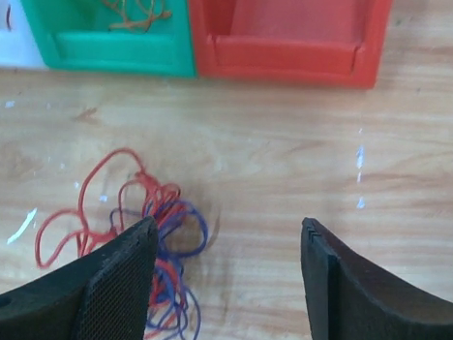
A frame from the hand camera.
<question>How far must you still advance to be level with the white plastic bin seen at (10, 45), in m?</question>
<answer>0.192 metres</answer>
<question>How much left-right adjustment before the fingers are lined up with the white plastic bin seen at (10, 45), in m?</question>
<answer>Left: 0.173 metres</answer>
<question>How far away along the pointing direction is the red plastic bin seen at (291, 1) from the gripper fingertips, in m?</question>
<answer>0.223 metres</answer>
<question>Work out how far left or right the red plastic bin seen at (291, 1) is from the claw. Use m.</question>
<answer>Right: 0.039 metres</answer>
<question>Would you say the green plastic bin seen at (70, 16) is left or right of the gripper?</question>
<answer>Left</answer>
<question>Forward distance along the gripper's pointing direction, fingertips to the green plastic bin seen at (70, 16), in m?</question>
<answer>0.215 metres</answer>
